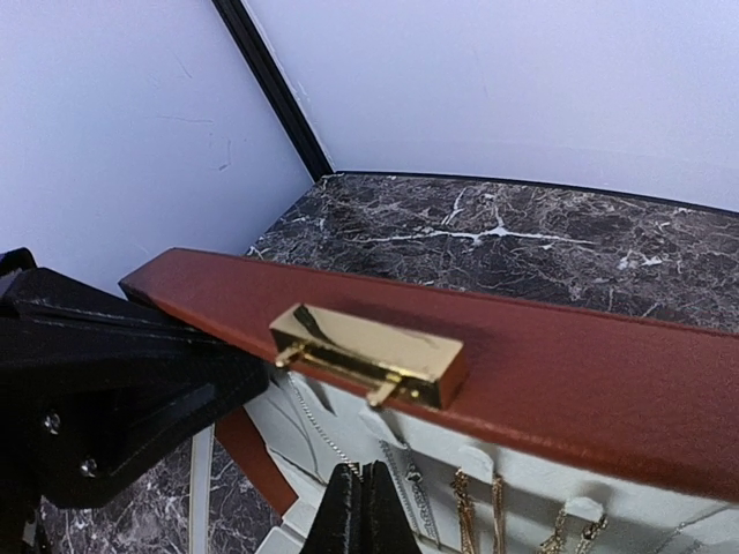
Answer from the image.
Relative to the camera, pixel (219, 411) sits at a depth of 10.5 cm.
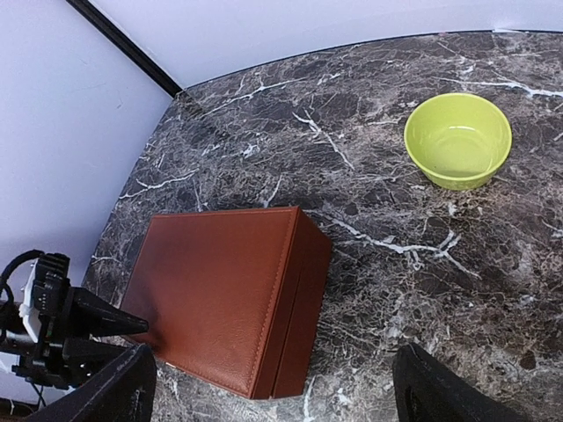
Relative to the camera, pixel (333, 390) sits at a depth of 25.4 cm.
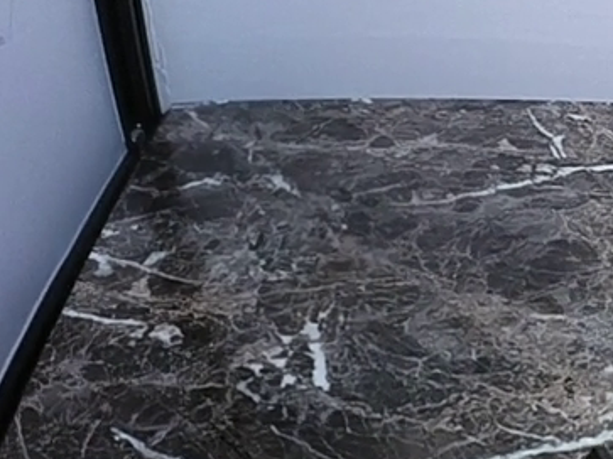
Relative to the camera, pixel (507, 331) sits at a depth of 25.2 cm.
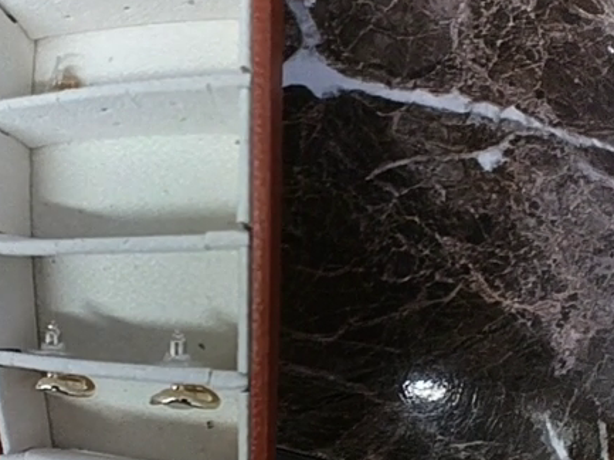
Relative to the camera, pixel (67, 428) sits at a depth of 9.5 cm.
